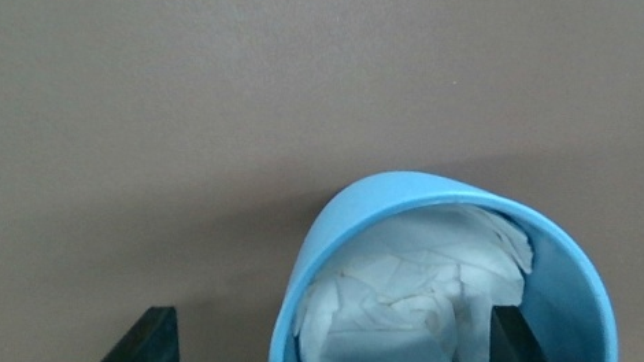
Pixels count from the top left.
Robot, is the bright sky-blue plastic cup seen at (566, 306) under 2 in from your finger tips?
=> no
